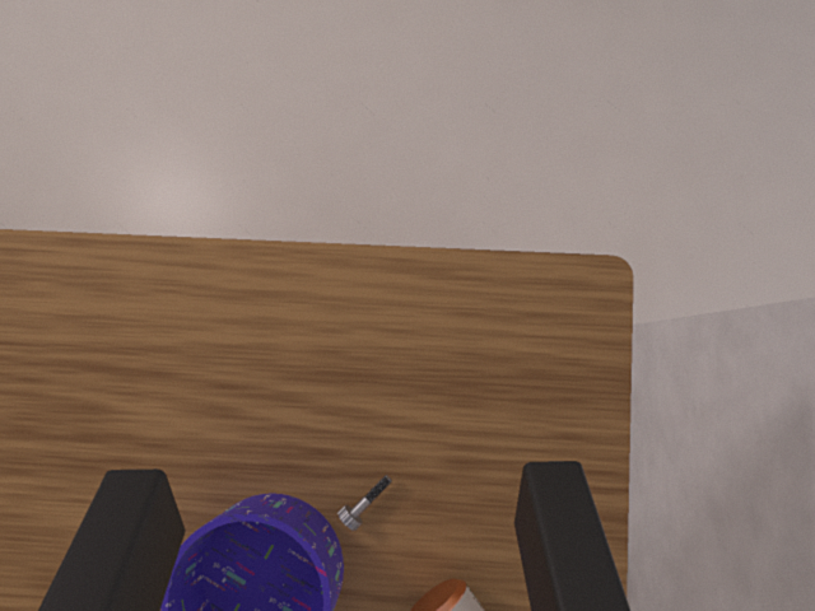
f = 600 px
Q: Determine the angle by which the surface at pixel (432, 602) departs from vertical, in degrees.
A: 0°.
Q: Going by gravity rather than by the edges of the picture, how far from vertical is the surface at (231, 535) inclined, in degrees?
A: 90°.
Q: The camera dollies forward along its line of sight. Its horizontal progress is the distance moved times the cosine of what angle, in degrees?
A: 85°.
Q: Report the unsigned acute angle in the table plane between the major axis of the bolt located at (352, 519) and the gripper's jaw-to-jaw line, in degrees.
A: 44°.
